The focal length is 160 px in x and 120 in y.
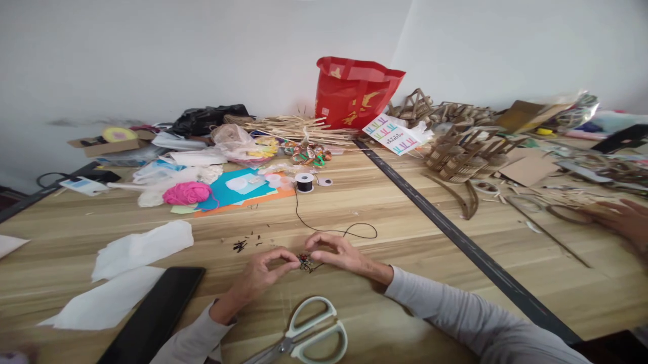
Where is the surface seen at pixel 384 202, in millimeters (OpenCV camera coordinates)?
(213, 72, 502)

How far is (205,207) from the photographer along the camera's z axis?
47.2cm

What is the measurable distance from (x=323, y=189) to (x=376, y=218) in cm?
20.6

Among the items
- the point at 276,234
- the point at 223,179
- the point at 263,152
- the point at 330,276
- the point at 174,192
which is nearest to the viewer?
the point at 330,276

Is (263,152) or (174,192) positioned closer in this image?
(174,192)

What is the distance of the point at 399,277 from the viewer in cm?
27.4

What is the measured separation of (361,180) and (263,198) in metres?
0.360

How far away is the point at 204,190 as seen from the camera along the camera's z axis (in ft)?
1.568

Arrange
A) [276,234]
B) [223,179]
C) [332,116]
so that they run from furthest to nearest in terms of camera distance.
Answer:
[332,116], [223,179], [276,234]

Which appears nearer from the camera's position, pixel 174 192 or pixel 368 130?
pixel 174 192

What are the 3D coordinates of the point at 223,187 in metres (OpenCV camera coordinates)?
(-0.323, 0.012, 0.539)

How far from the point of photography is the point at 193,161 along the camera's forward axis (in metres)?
0.590

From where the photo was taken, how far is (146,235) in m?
0.389

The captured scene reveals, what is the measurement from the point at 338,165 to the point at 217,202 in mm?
470

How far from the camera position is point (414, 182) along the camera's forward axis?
1.902 ft

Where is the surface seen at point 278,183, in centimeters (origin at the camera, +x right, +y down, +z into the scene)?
(-13.5, -0.7, 54.0)

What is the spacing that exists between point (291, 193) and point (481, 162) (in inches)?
24.85

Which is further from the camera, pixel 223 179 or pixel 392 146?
pixel 392 146

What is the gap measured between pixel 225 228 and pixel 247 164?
1.083ft

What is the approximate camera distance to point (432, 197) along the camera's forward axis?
0.520 metres

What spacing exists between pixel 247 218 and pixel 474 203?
704 mm

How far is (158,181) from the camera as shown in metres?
0.478

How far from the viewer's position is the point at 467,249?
1.230 ft
